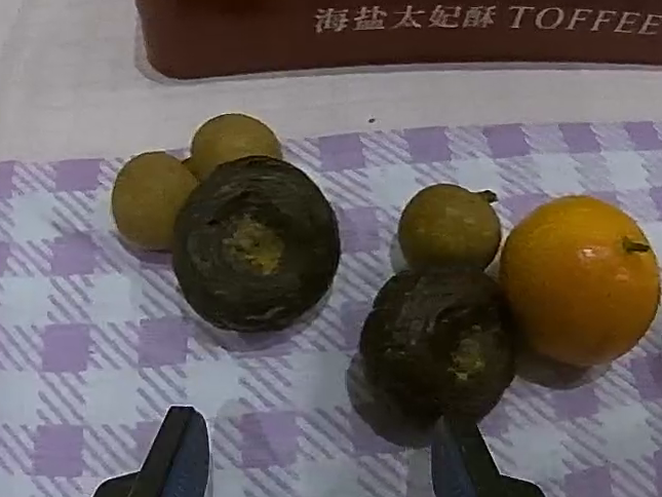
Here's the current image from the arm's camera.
Q: Slicing the image top to bottom at a point between the dark round fruit at (259, 243) and the large orange at (578, 266), would the large orange at (578, 266) be in the left or right half?
A: Right.
Q: If a bug swapped left and right in a detector, which object would it wrongly call the left one, the dark round fruit at (259, 243) or the large orange at (578, 266)?
A: The large orange.
